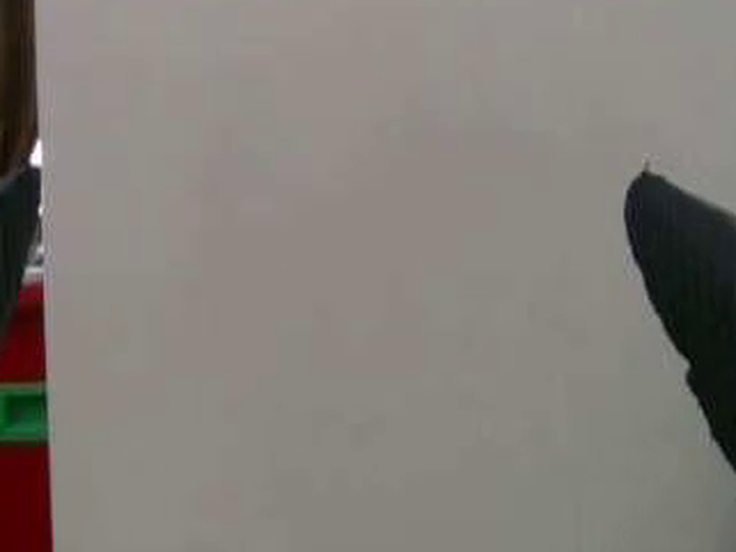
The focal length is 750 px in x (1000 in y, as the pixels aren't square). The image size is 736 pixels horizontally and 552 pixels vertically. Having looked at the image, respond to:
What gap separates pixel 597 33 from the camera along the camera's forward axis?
0.467 metres

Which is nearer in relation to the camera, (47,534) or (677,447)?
(677,447)

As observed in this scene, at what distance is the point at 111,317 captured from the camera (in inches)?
19.42

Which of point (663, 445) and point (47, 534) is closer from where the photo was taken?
point (663, 445)

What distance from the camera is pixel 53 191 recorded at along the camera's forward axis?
0.495 meters

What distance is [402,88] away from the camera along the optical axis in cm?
47.7

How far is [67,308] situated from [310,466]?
0.606 feet

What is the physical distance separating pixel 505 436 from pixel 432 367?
53 millimetres

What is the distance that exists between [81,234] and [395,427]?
0.232m

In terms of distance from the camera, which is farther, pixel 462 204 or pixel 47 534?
pixel 47 534

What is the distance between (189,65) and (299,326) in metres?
0.151

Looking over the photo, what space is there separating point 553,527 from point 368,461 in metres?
0.113

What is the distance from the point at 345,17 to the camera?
1.571 ft

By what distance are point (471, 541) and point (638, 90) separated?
228 mm

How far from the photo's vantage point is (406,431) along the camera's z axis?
1.567 feet

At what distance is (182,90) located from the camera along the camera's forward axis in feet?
1.601

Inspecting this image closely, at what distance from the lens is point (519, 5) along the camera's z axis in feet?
1.544

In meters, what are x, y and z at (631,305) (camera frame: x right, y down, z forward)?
(0.154, 0.012, 0.466)

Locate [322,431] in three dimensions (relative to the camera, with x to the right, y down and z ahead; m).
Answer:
(-0.030, 0.074, 0.482)

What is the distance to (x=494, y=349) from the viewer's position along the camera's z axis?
47.3cm

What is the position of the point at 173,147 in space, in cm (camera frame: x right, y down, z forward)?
(-13.1, -6.5, 48.9)
